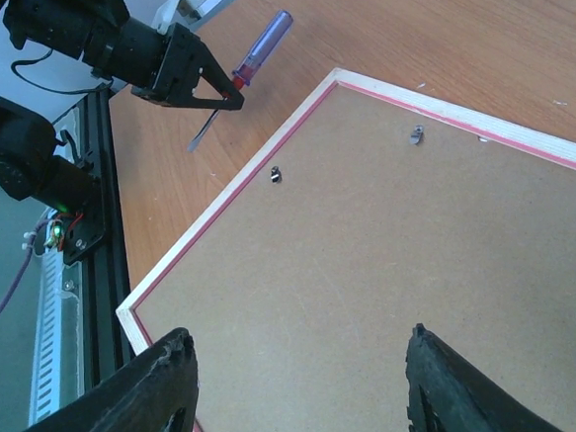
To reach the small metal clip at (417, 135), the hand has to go right.
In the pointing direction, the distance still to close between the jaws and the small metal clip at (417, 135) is 0.256 m.
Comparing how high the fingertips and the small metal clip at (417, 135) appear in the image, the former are lower.
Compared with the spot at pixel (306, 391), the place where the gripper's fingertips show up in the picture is higher.
